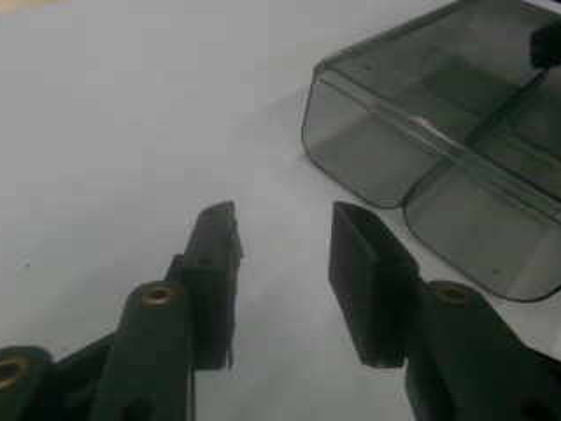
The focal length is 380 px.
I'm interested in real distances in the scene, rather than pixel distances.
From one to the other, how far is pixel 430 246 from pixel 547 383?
0.414 ft

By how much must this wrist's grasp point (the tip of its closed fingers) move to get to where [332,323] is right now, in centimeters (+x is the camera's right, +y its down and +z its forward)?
(1.9, 3.4, 2.8)

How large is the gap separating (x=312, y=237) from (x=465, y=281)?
67mm

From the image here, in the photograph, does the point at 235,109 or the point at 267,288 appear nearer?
the point at 267,288

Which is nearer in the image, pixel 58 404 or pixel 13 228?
pixel 58 404

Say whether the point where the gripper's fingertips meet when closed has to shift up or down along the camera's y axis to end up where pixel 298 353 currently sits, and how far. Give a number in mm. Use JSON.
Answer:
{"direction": "down", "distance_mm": 42}

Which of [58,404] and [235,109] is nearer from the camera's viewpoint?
[58,404]

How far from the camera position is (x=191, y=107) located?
0.21 m

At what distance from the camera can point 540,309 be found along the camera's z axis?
0.16 metres

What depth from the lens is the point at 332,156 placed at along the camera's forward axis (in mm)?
193

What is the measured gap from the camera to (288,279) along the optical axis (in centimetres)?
15.1

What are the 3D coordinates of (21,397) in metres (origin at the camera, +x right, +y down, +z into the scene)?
(-0.034, 0.025, 0.047)

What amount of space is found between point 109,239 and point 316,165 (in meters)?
0.11

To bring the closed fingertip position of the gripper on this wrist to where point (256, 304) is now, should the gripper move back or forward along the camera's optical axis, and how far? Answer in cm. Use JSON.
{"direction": "forward", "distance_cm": 2.8}

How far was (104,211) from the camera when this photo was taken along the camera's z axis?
0.513 feet

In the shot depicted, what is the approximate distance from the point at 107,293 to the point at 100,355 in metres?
0.07

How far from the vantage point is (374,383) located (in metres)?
0.13

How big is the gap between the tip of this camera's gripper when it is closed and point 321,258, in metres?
0.05

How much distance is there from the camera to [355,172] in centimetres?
19.0

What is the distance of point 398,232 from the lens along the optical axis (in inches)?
7.02

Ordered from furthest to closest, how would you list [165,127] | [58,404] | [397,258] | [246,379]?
[165,127] > [246,379] > [397,258] > [58,404]

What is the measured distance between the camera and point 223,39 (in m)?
0.27

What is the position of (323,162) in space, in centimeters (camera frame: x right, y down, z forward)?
(2.1, -2.5, 19.7)

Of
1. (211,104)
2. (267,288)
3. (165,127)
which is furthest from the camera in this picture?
(211,104)

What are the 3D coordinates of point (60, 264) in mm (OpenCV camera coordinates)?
(-84, 20, 137)

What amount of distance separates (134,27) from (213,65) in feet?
0.24
